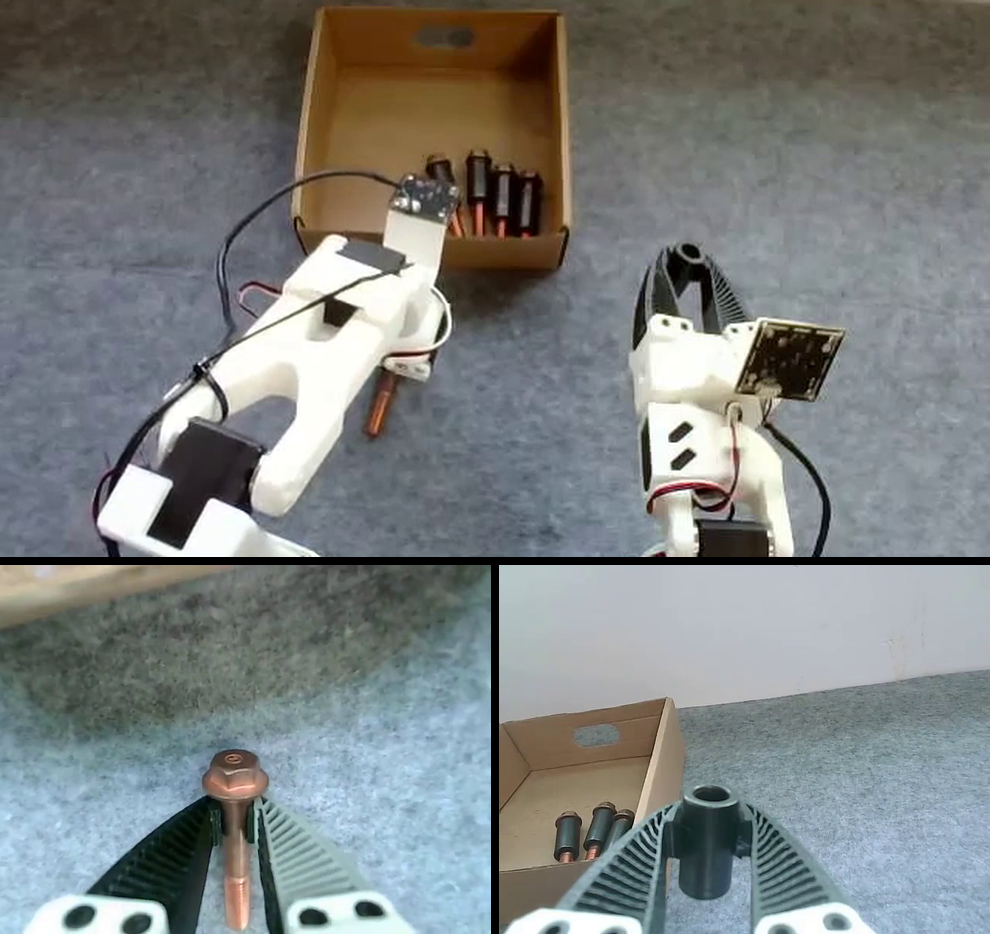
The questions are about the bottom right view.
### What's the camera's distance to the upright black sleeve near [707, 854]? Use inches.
Approx. 4.6 inches

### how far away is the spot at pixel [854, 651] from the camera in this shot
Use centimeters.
Approx. 43.3 centimeters

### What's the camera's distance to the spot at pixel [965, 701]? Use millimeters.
Approx. 403 millimeters

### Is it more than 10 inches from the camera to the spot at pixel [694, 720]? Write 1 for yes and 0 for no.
1

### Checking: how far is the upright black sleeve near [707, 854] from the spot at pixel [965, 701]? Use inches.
Approx. 15.7 inches

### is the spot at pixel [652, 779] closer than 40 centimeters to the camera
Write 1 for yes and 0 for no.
1

